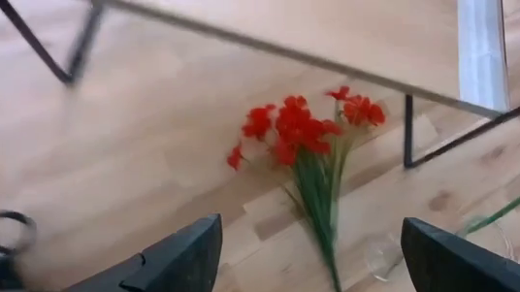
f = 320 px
Between the orange bloom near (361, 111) and the image centre, which has the smaller pixel x-coordinate, the centre or the object?
=> The centre.
On which side of the orange bloom, right or left as the camera sees it, should a brace go so it doesn't tip when the gripper pushes it sideways?
=> Right.
